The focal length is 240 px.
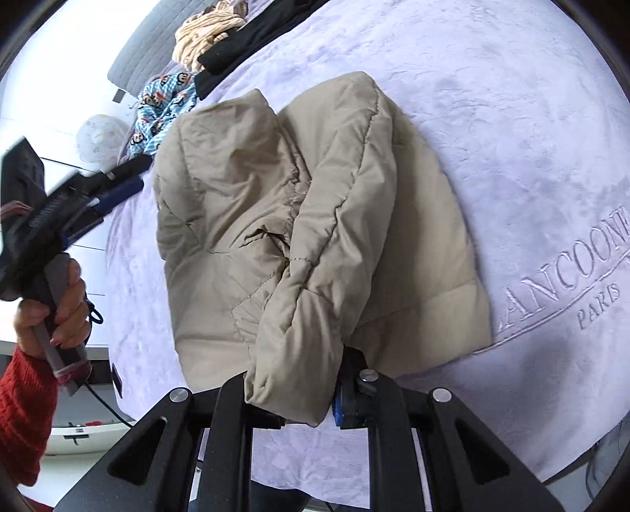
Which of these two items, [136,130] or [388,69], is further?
[136,130]

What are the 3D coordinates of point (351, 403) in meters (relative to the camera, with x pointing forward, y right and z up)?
(0.070, 0.013, -0.043)

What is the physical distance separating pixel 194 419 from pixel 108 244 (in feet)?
3.782

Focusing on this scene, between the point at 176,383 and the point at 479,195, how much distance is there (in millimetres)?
487

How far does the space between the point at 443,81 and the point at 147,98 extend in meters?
0.976

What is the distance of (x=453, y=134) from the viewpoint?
17.1 cm

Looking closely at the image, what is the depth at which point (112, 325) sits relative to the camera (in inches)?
25.52

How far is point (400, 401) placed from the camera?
0.212 ft

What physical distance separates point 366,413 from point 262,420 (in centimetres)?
3.4

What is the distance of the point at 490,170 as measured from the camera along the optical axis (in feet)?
0.484

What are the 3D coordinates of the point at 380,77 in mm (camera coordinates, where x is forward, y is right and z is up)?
(223, 87, 239)

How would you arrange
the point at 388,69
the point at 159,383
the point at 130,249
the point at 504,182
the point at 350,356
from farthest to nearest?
the point at 130,249 → the point at 159,383 → the point at 388,69 → the point at 504,182 → the point at 350,356

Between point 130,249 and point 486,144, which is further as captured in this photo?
point 130,249

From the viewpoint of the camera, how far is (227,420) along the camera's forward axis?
5.8 centimetres

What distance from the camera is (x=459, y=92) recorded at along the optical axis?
0.167 meters

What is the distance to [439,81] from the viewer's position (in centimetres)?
17.9

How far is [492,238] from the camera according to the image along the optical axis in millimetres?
145
